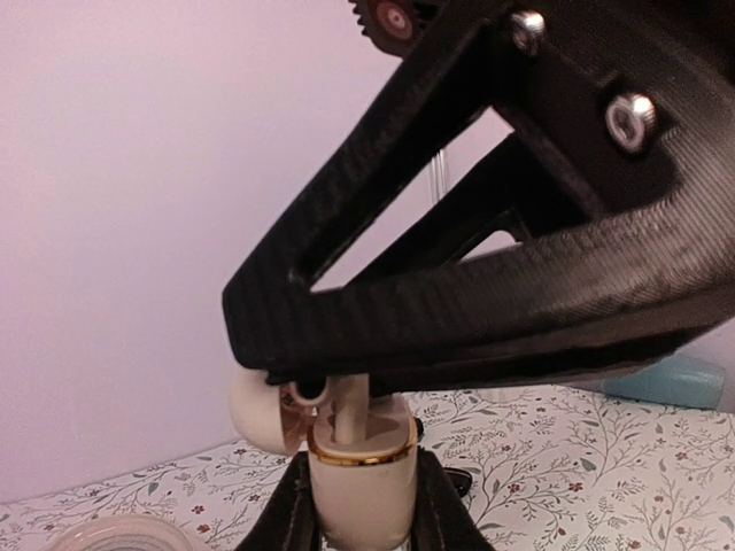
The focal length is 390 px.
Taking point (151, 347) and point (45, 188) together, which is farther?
point (151, 347)

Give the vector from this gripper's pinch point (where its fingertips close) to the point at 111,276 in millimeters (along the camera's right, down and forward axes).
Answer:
(-346, -43, 369)

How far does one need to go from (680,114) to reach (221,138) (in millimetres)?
611

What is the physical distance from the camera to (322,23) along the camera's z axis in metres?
0.66

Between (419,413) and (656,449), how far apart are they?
0.38m

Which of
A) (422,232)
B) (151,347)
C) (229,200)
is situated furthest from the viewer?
(229,200)

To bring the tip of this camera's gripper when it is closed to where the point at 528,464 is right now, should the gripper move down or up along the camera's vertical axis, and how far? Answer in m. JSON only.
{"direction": "down", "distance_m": 0.199}

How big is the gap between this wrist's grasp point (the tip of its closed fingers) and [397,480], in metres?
0.03

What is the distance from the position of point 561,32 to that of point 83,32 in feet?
2.11

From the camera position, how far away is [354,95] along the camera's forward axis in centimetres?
71.2

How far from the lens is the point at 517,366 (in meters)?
0.07

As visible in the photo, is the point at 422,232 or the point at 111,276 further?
the point at 111,276

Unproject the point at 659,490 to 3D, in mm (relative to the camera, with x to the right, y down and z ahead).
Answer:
(339, 253, 310)

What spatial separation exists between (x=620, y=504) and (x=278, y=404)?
45.3cm

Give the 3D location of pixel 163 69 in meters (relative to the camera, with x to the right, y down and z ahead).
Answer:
(-0.301, -0.302, 0.484)

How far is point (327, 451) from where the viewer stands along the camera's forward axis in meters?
0.07

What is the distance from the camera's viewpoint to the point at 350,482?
2.53 inches

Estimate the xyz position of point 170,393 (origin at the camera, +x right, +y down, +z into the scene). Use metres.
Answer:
(-0.288, 0.183, 0.516)

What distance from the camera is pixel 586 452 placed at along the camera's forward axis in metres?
0.43

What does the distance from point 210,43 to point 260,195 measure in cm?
27.1

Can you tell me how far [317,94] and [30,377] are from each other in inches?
25.70

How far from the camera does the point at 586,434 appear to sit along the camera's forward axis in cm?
47.0

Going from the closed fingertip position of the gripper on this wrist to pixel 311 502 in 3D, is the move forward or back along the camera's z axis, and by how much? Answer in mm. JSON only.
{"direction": "back", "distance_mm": 25}

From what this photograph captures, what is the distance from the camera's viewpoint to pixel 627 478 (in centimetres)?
35.1

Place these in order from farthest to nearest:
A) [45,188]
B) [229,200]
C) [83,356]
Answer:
[229,200], [83,356], [45,188]

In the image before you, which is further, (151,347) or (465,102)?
(151,347)

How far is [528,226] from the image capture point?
87mm
